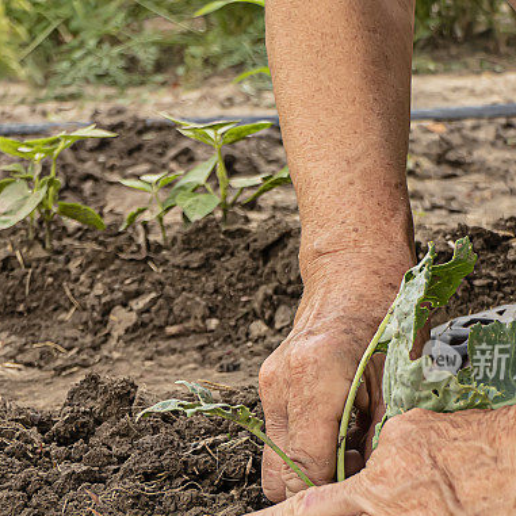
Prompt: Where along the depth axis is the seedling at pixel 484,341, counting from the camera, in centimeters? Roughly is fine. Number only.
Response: 66

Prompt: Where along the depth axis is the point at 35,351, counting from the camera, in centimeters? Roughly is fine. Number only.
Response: 95

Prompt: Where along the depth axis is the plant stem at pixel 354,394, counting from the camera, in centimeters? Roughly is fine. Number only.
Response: 66

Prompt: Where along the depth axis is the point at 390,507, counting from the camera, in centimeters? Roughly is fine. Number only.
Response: 61

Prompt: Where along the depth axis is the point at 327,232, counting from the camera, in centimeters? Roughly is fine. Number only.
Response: 76

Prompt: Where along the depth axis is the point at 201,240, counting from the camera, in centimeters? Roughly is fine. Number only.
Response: 102

